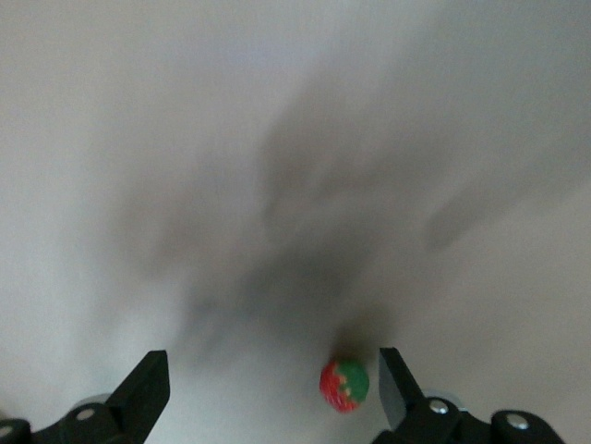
### How far should the jaws open to grab the berry?
1.2 inches.

